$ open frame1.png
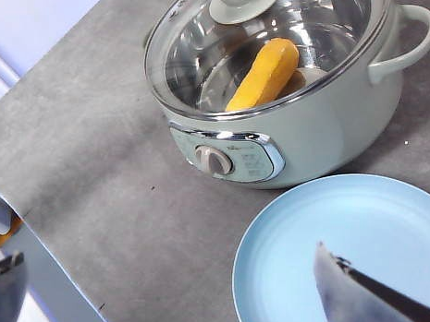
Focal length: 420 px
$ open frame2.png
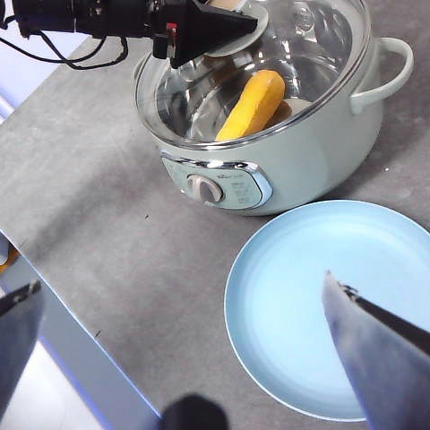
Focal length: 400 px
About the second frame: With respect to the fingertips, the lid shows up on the right side of the frame.
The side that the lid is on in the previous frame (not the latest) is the right.
